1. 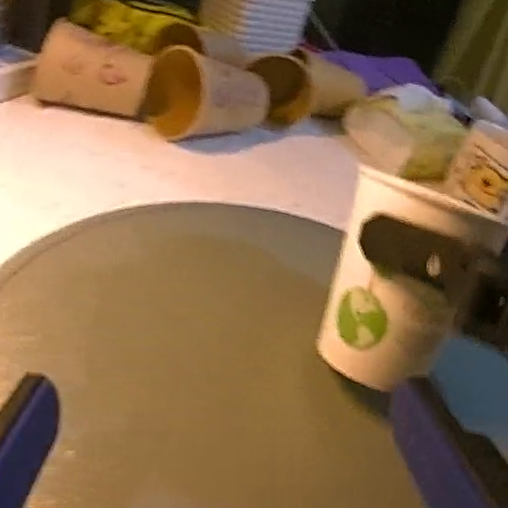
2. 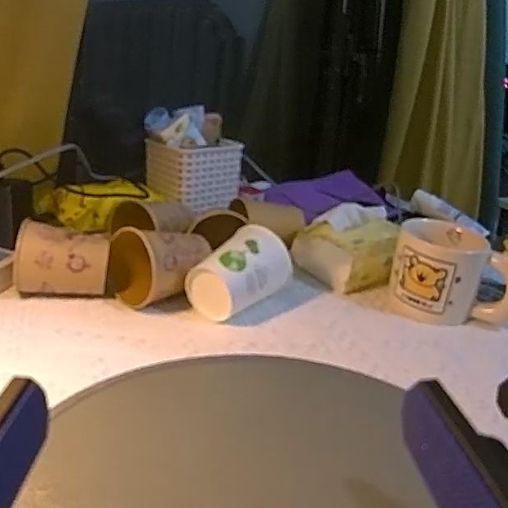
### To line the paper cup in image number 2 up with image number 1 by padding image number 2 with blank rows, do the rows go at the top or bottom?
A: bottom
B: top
A

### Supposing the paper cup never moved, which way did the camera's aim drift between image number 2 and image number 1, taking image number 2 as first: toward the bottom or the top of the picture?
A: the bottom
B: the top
A

